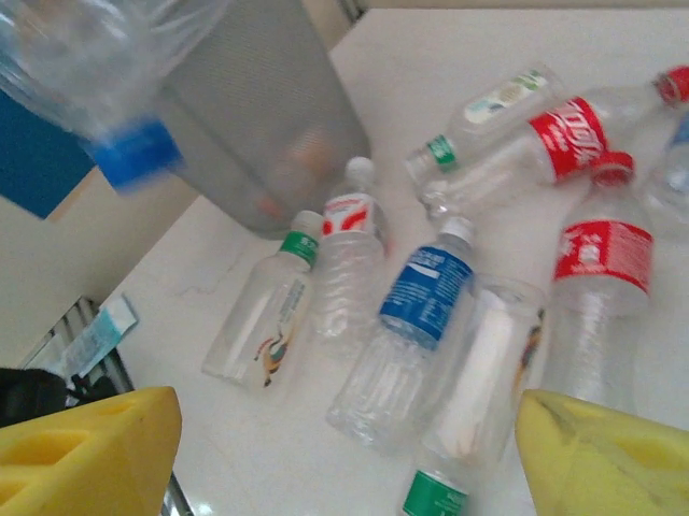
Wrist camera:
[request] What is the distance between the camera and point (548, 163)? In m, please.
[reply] approximately 0.363 metres
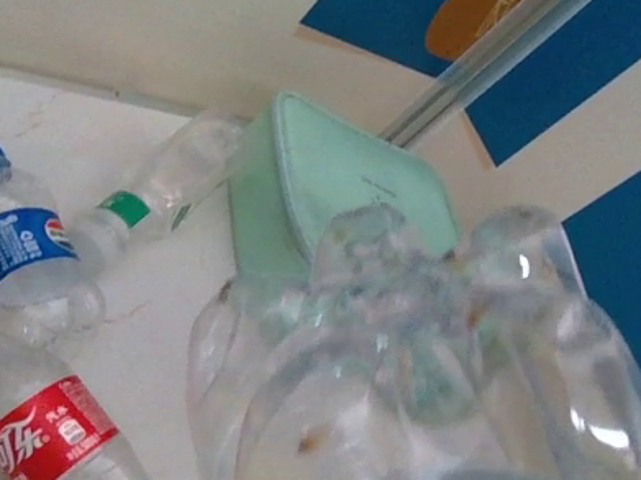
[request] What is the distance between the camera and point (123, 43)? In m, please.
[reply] approximately 0.629 metres
